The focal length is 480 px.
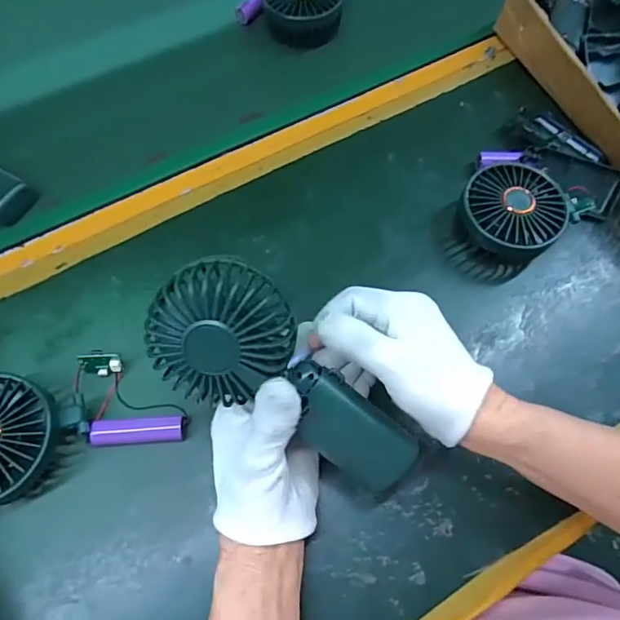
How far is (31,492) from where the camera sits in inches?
13.75

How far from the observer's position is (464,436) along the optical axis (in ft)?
0.920

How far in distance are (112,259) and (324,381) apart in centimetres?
24.5

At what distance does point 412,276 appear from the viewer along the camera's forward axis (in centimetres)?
43.2

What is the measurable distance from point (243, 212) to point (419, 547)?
310 mm

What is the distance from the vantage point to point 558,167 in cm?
44.7

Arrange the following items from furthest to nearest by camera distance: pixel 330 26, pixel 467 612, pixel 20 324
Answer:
pixel 330 26 → pixel 20 324 → pixel 467 612

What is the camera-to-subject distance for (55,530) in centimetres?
34.0

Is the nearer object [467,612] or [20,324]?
[467,612]

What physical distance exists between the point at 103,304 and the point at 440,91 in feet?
1.307

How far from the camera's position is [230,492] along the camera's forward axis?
286 mm

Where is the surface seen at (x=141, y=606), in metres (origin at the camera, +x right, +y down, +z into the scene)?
(-0.113, 0.199, 0.326)

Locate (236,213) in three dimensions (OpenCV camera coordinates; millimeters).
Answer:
(-68, -89, 444)

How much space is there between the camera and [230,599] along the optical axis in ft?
0.924

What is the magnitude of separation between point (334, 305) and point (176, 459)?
0.169 meters

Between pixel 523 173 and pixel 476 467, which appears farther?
pixel 523 173

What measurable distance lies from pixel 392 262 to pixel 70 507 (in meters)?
0.320

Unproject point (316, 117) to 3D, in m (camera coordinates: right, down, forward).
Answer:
(0.006, -0.197, 0.497)

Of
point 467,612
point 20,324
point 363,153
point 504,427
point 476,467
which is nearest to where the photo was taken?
point 504,427

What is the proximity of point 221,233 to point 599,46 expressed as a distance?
423 mm

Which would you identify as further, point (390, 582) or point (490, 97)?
point (490, 97)

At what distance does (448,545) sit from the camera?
343mm

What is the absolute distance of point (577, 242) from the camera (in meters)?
0.445
